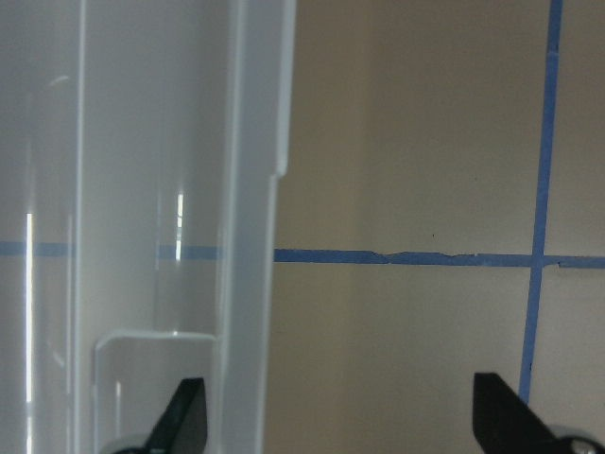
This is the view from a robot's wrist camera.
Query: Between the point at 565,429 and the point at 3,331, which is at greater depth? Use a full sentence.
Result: Given the point at 565,429 and the point at 3,331, the farther one from the lens is the point at 565,429.
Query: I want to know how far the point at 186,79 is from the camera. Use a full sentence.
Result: The range from the camera to the point at 186,79 is 30.9cm.
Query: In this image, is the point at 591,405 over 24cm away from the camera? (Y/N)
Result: Y
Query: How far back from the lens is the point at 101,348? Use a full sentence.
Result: Along the camera's viewing axis, the point at 101,348 is 32.9cm out.
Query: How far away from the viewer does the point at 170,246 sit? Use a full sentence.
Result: The point at 170,246 has a depth from the camera of 32.3cm.
